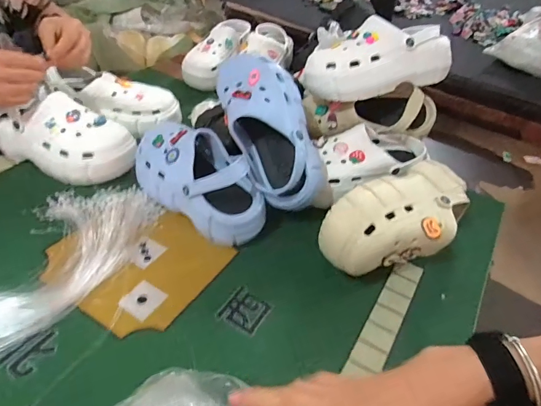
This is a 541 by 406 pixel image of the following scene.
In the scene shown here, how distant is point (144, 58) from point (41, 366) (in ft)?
3.14

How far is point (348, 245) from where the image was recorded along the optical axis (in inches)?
19.58

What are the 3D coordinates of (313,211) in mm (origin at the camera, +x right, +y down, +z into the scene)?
(69, 13, 626)

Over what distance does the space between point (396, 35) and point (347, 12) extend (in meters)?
0.26

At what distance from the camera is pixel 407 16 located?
3.861 feet

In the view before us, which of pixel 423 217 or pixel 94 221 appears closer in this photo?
pixel 423 217

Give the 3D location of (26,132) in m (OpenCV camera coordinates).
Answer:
(-0.396, -0.116, 0.672)

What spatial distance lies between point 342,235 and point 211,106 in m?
0.37

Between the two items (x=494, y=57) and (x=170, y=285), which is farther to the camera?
(x=494, y=57)

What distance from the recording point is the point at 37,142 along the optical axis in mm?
673

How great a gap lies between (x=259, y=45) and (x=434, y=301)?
682mm

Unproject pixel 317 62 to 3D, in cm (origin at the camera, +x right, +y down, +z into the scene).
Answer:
(8.1, -23.9, 66.2)

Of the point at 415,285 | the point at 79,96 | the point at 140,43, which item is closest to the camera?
the point at 415,285

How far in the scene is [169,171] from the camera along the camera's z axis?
0.62m

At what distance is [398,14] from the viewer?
118.1cm

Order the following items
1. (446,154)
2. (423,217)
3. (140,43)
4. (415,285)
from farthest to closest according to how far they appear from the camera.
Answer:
(140,43) → (446,154) → (415,285) → (423,217)

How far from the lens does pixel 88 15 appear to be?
1271 millimetres

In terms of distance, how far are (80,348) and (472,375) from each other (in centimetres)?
41.7

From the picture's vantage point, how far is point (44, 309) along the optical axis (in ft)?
1.70

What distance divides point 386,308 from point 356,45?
16.64 inches

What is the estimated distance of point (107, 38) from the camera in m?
1.15

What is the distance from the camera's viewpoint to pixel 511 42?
2.998ft

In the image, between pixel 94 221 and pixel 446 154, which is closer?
pixel 94 221
